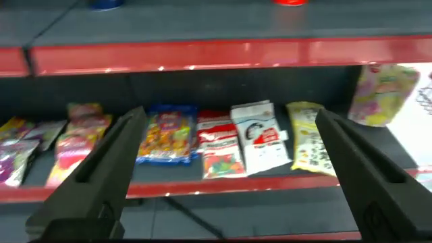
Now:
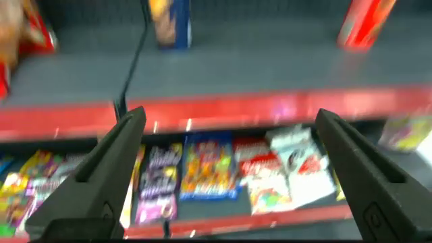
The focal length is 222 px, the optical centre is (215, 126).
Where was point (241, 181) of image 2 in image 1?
[196, 149]
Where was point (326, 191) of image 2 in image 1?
[281, 161]
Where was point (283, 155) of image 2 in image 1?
[241, 126]
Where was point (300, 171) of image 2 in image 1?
[256, 142]
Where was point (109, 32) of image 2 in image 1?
out of view
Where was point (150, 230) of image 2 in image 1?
hidden
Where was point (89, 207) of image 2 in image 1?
on the gripper
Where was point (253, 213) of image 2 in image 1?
[204, 178]
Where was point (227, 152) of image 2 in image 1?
[188, 122]
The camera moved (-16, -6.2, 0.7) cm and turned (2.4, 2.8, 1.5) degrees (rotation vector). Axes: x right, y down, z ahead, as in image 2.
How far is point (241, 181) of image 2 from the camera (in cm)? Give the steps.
In image 1: (196, 149)
Lens distortion: small
Corrected for the turn = (196, 149) rotated by (-2.4, -2.8, -1.5) degrees = (186, 159)
Disparity in x = 186 − 241 = -55 px
Pixels from centre = 186 − 215 = -29 px
Depth = (focal length × move right − pixels from centre × move ahead) ÷ disparity = (222 × (-16) − (-29) × 0.7) ÷ (-55) = (-3552 − (-20.3)) ÷ (-55) = -3531.7 ÷ (-55) = 64.2 cm
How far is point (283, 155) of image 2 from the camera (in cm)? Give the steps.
In image 1: (241, 126)
Lens distortion: small
Corrected for the turn = (241, 126) rotated by (-2.4, -2.8, -1.5) degrees = (230, 135)
Disparity in x = 230 − 283 = -53 px
Pixels from centre = 230 − 215 = 15 px
Depth = (focal length × move right − pixels from centre × move ahead) ÷ disparity = (222 × (-16) − 15 × 0.7) ÷ (-53) = (-3552 − 10.5) ÷ (-53) = -3562.5 ÷ (-53) = 67.2 cm
